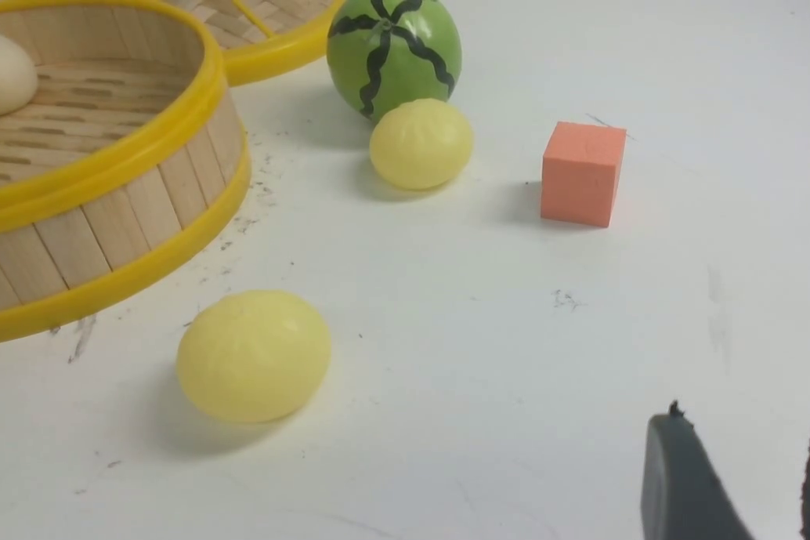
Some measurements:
Query: From this view, does the orange cube at (583, 155) appear wider than 0.05 meters?
Result: no
Query: Imagine someone sliding the orange cube at (583, 155) over to the striped watermelon ball. Right or left, in the image?
Result: left
Query: To get to the orange cube at (583, 155), must the steamer basket at (103, 175) move right or left in the picture?
Result: right
Query: To get to the steamer basket at (103, 175), what vertical direction in the photo does the striped watermelon ball need to move in?
Result: down
Query: The striped watermelon ball remains still. In the picture, must the orange cube at (583, 155) travel down or up to get to it?
Result: up
